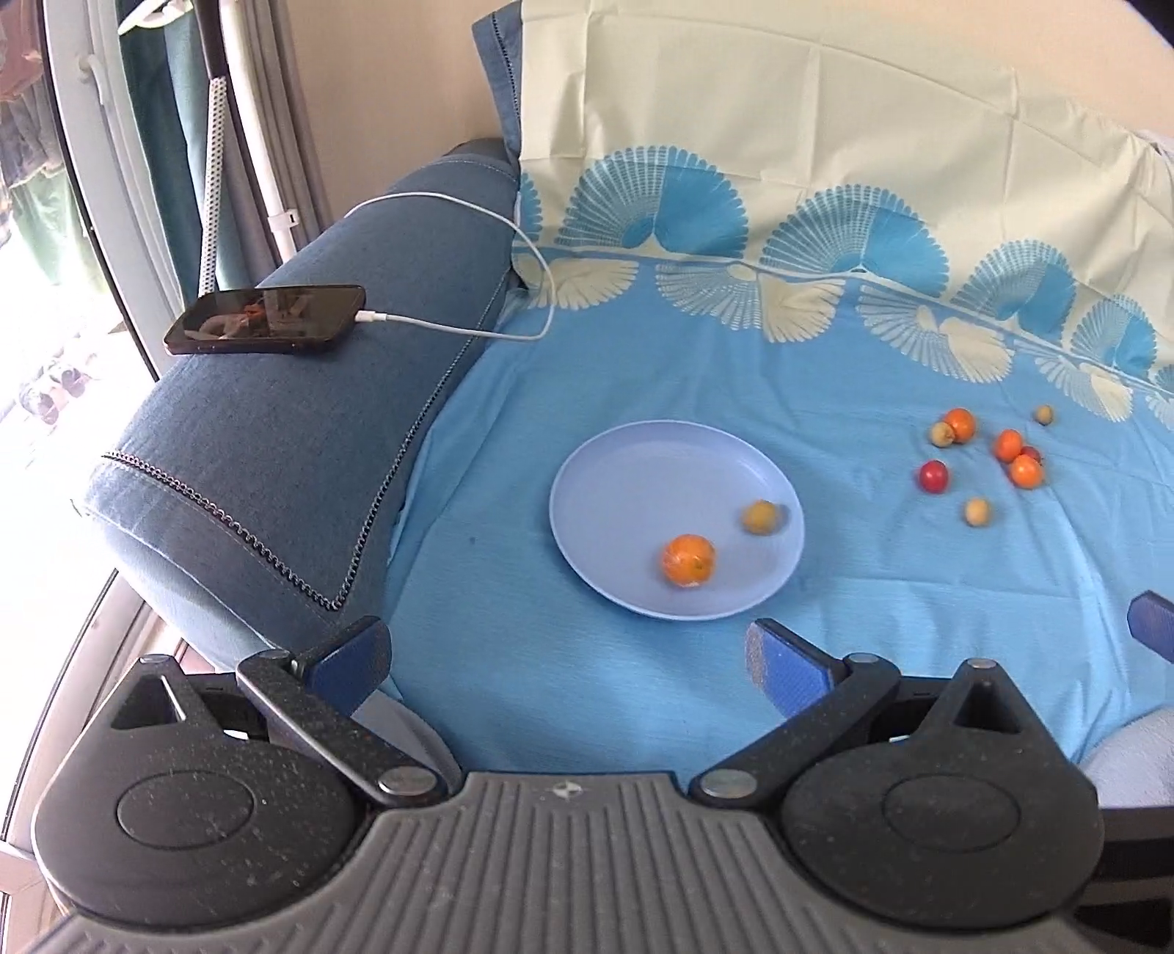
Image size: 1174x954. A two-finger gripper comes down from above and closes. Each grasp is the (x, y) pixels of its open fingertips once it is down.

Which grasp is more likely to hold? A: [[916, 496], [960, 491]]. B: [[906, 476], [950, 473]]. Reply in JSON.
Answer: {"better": "B", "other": "slips"}

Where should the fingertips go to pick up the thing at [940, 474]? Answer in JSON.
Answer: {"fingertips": [[911, 465], [952, 495]]}

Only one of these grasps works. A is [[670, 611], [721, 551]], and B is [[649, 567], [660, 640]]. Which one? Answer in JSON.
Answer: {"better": "A", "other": "slips"}

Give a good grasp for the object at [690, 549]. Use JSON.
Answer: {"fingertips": [[647, 564], [723, 582]]}

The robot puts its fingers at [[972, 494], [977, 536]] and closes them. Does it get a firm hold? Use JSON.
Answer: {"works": true}

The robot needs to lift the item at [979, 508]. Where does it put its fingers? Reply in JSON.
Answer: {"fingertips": [[956, 499], [992, 530]]}

